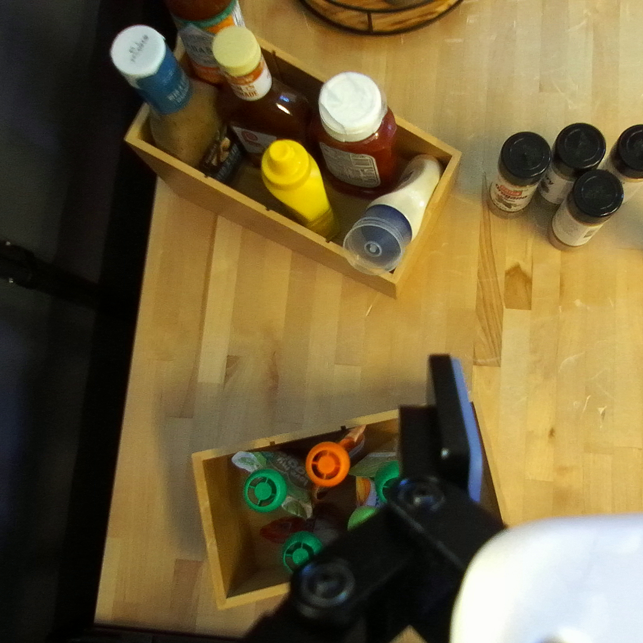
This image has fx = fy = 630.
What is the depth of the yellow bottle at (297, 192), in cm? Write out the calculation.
Real size ≈ 3.9 cm
Endpoints: (285, 204), (320, 174)
Size in pixels = √((320 - 285)² + (204 - 174)²) = 46 px
Distance = focal length × real size / size in pixels = 630 × 3.9 / 46 = 53.4 cm
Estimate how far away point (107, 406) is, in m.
0.828
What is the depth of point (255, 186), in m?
0.649
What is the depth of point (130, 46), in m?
0.469
